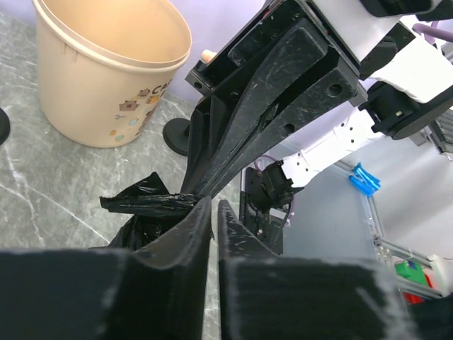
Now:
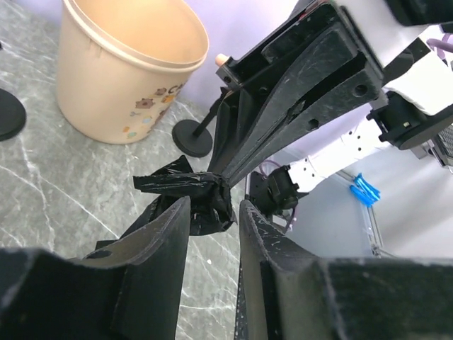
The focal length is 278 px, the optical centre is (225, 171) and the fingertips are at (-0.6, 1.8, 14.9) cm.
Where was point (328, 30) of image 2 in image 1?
[293, 28]
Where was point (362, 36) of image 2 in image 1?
[333, 31]
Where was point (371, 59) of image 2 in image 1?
[345, 55]
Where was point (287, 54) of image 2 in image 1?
[255, 55]
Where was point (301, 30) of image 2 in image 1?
[266, 29]
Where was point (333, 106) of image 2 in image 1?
[307, 109]
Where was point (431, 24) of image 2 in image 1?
[404, 14]
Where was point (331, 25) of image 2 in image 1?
[297, 22]
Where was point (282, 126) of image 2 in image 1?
[255, 134]
